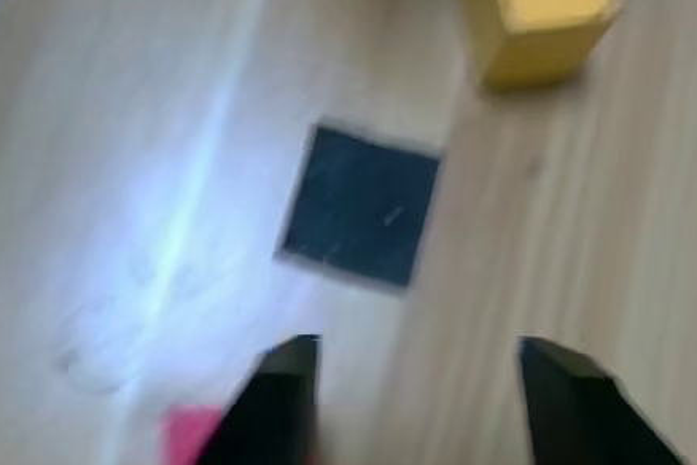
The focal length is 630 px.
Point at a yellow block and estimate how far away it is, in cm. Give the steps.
Position in the image: (538, 2)
Edge pixels: (465, 17), (613, 17)
Span in the image = 613 − 465 = 148 px
True span ≈ 5.0 cm
Distance from the camera = focal length × true span ÷ span in the image = 630 × 5.0 ÷ 148 = 21.3 cm
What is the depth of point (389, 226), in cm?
21.7
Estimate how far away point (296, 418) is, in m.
0.095
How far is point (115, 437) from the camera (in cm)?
19.9
